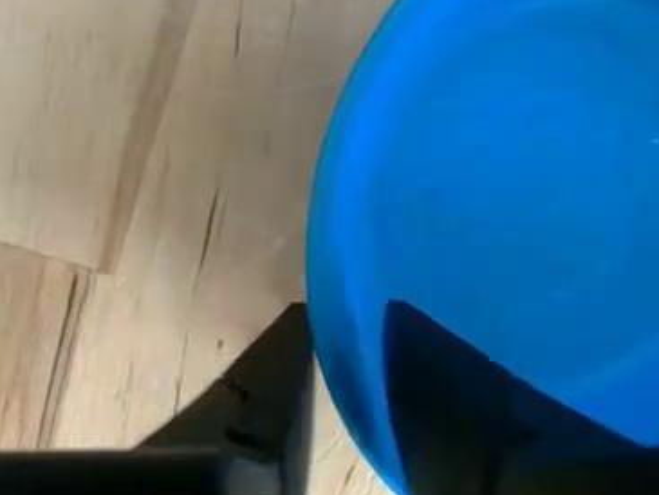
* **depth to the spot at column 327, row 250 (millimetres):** 86
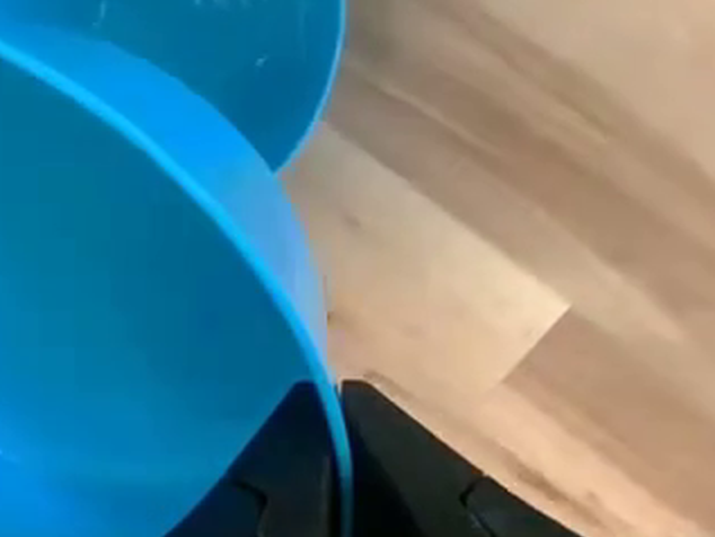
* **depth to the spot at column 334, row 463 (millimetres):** 81
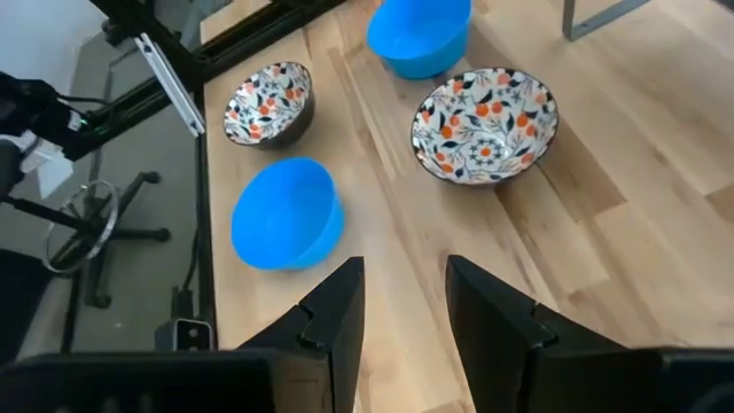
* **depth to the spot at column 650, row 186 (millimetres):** 295
